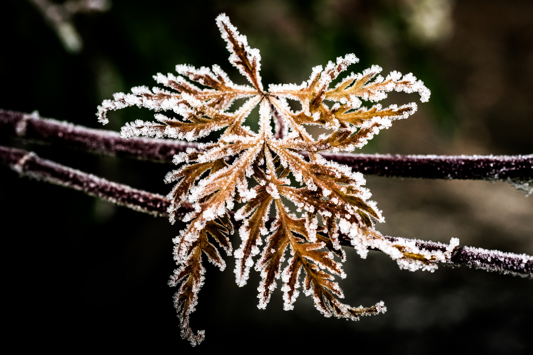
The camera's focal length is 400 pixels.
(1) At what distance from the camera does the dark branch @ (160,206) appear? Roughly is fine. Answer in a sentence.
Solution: The dark branch @ (160,206) sits 0.08 meters from the camera.
